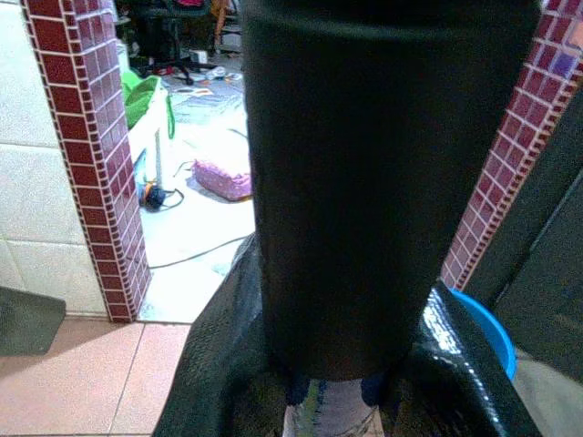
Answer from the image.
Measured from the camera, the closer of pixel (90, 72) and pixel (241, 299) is pixel (241, 299).
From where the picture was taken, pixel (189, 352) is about 61 mm away.
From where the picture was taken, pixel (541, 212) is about 829 mm away.
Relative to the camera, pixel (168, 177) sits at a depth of 1385 mm.
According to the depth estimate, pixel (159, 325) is 962 mm from the camera.
